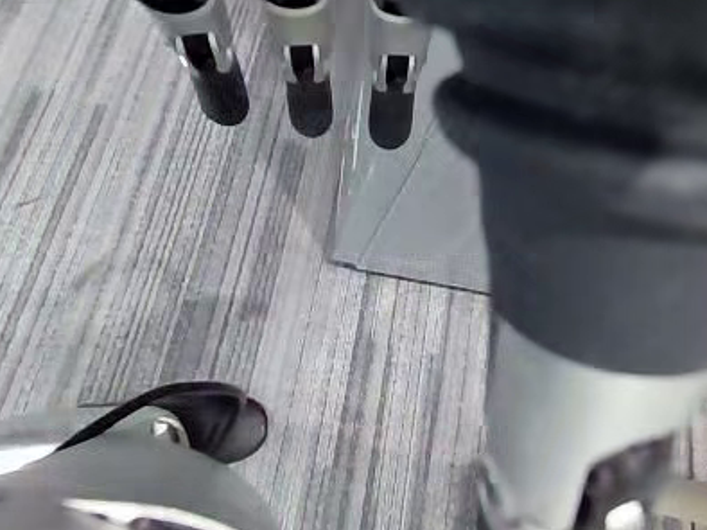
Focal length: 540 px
### is the spot at pixel (160, 146) more distant from the lens than the spot at pixel (639, 326)
Yes.

### Is the spot at pixel (153, 261) less than 120 centimetres out from the lens?
Yes.

### What's the depth of the spot at pixel (436, 516) in this frame? Round it. Write numbers in words.
Fifty-seven centimetres.

### Give the 3D distance separating the spot at pixel (121, 344) and the spot at pixel (153, 261). Round it. Write numbers in words.
Nine centimetres.

### From this vantage point, how far off is the spot at pixel (121, 344)? Round it. Write numbers in words.
Fifty-six centimetres.

### How much distance lies between the spot at pixel (420, 450) and the spot at pixel (2, 135), point to point? Round it. Write numbers in words.
Fifty-six centimetres.

